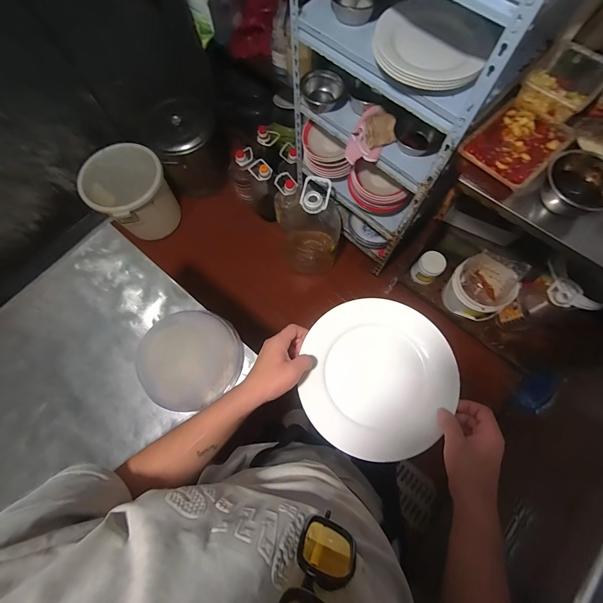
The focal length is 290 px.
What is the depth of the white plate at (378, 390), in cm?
47.3
